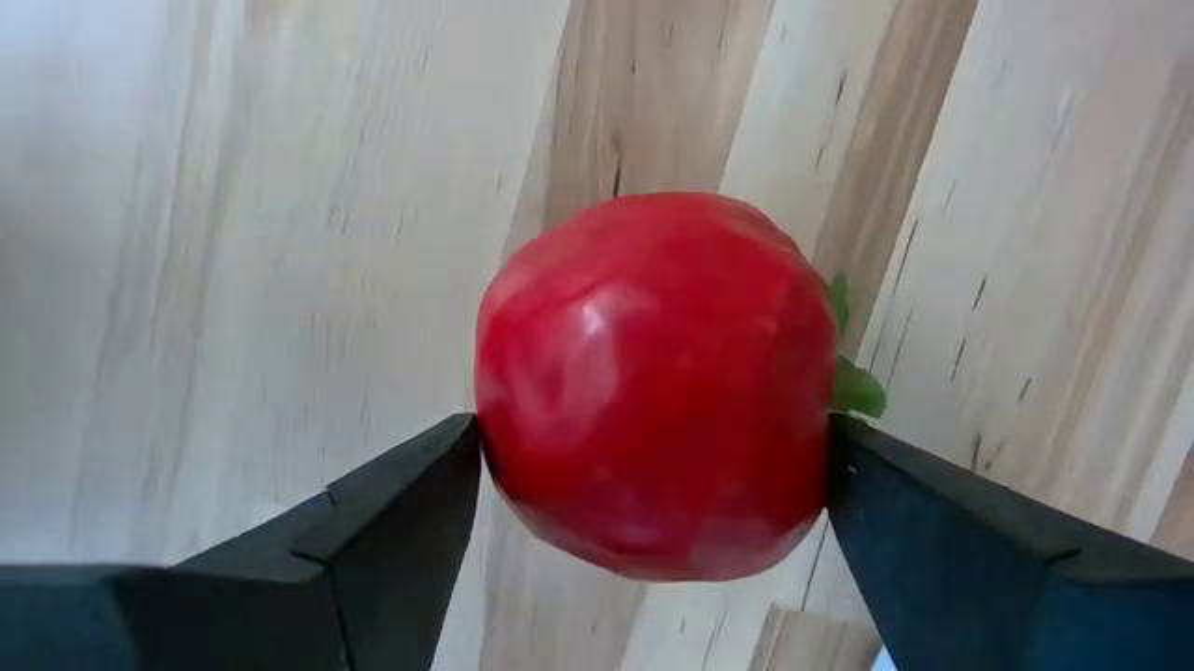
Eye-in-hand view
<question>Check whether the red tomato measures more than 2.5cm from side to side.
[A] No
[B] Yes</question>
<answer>B</answer>
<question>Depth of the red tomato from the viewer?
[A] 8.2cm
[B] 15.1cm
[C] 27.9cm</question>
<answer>A</answer>
